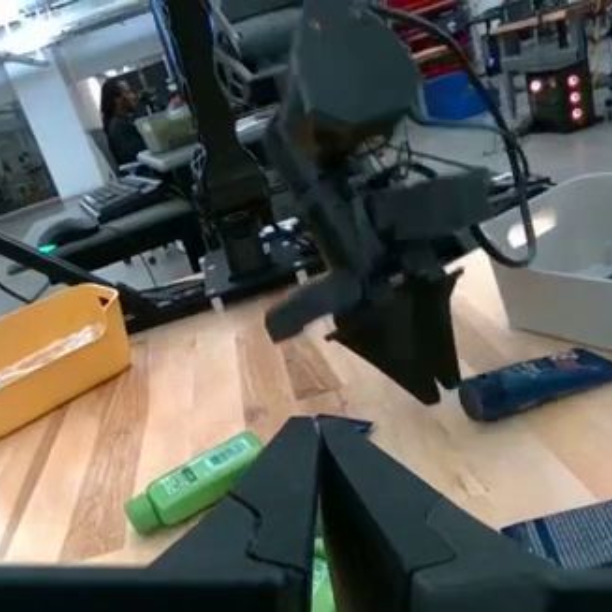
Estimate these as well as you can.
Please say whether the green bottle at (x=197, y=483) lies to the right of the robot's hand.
No.
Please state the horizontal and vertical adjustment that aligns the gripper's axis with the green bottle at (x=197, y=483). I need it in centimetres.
5.0 left; 16.6 down
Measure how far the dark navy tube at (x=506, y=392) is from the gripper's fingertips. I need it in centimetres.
30.8
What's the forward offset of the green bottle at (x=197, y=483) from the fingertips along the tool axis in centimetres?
23.4
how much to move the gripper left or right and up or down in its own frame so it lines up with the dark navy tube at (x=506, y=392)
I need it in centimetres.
14.5 right; 10.9 down
